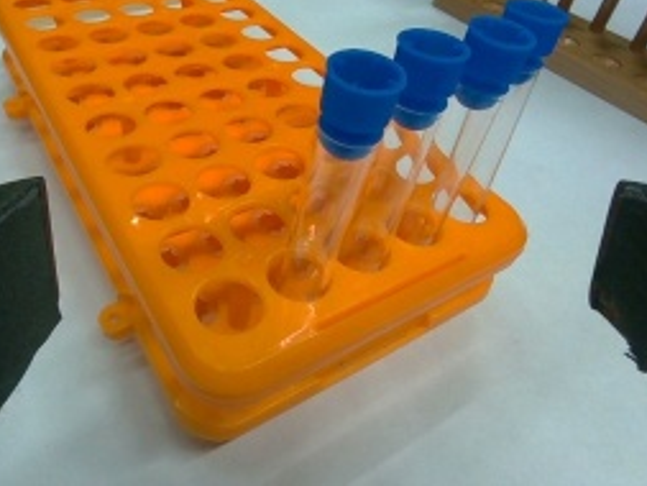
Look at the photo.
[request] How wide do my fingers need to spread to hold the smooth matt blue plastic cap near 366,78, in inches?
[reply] Something like 0.5 inches.
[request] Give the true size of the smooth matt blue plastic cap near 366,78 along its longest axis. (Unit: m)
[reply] Around 0.022 metres, longest side.
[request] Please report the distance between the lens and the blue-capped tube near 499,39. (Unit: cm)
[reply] Around 13.9 centimetres.
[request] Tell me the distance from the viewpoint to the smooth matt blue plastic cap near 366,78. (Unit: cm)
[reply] 11.7 centimetres, roughly.
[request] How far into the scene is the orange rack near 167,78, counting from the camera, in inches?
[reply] I'd say 9.2 inches.
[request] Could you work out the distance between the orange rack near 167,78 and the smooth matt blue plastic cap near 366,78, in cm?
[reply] About 13.4 centimetres, straight-line.
